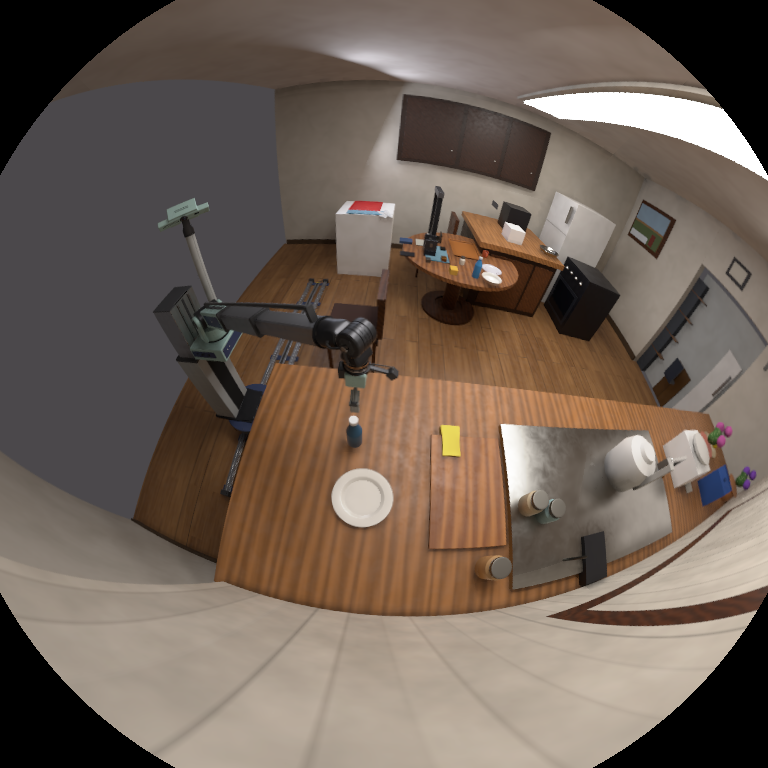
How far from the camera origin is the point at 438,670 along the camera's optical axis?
0.796ft

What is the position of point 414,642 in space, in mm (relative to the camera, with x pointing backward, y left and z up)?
(-385, -69, -581)

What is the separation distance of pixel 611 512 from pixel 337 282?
3605mm

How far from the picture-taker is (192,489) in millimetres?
1607

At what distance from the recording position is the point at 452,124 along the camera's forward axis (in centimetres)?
223.0

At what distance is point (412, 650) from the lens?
0.339 m

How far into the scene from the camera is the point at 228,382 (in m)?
1.620

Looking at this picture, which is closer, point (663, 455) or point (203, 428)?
point (663, 455)

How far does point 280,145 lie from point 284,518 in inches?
182.08

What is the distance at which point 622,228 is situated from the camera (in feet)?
9.196

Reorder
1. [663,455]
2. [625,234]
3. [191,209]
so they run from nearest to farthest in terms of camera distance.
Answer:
[191,209]
[663,455]
[625,234]

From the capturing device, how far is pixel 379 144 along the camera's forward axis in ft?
8.726

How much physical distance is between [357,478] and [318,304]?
2528mm

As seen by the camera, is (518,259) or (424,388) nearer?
(424,388)

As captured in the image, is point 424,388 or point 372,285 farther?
point 372,285

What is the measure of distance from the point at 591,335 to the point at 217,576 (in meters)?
4.585

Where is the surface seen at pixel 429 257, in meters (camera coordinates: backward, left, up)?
(-2.321, -0.440, 1.223)

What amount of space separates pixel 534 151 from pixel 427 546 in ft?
15.235

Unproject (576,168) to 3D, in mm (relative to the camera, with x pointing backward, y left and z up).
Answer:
(-2317, -3010, 3370)

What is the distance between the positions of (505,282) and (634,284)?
325.4cm

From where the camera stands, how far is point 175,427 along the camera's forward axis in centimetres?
189.7

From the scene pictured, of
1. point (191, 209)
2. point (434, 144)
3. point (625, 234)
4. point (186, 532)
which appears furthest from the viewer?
point (625, 234)

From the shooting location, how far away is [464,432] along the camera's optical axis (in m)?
1.072
